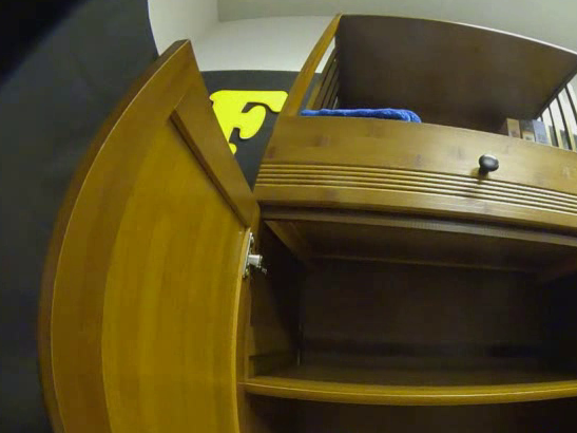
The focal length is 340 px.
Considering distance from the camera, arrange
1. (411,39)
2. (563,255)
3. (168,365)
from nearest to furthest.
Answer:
(168,365) < (563,255) < (411,39)

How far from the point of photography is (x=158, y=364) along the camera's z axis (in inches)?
7.08

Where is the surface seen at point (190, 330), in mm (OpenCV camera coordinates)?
(-79, 86, 234)

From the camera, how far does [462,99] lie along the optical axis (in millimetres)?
792

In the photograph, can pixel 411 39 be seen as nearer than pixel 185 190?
No

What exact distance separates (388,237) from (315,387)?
0.248 meters

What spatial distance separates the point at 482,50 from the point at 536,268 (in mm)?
601

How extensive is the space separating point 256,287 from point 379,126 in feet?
0.940

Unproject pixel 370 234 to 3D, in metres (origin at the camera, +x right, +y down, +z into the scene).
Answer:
(0.114, 0.029, 0.457)

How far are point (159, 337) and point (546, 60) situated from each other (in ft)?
2.965

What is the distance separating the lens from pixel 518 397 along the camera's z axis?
258mm

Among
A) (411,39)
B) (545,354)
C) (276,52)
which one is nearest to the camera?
(545,354)

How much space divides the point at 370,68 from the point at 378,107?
16.7 centimetres

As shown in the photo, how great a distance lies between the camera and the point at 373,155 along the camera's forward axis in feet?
1.373

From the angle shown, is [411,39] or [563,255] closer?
[563,255]

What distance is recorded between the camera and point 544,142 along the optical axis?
2.047ft

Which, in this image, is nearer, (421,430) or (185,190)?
(185,190)

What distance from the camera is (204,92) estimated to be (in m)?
0.207

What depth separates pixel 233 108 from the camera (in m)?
1.064

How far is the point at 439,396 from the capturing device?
0.923 ft

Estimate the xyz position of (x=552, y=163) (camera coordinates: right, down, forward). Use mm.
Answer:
(350, -107, 364)

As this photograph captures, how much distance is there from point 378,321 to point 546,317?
38.8cm

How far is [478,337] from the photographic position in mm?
584
